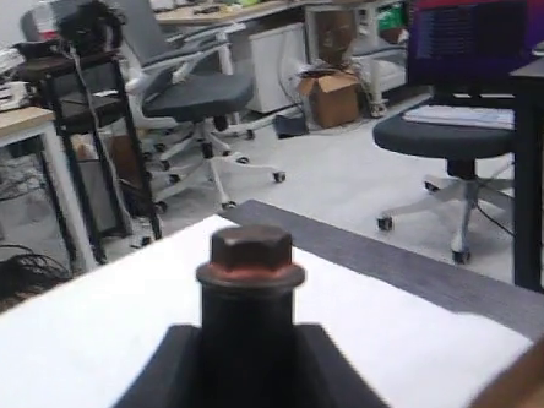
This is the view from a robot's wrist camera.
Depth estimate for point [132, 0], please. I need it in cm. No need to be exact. 283 cm
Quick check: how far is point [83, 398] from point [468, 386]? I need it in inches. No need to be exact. 14 in
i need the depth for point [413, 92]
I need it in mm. 3866 mm
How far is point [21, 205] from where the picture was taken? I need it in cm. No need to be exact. 329 cm
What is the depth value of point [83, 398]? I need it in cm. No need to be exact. 56 cm
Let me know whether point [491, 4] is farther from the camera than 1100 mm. yes
